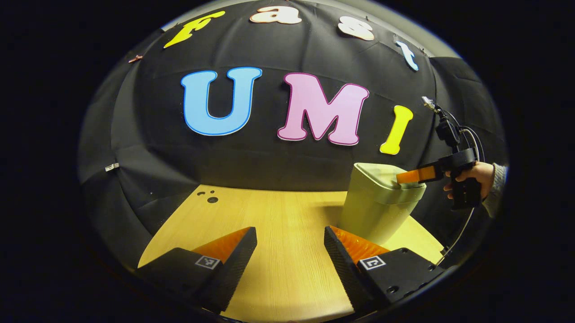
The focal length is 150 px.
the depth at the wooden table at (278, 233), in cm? 45.3 centimetres
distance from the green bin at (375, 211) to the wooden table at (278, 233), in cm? 32.7 centimetres
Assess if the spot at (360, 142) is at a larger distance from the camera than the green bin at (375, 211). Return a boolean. true
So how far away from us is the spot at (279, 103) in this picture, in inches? 19.0 inches
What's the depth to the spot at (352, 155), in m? 0.617 metres
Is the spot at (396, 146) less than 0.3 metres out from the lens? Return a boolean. false
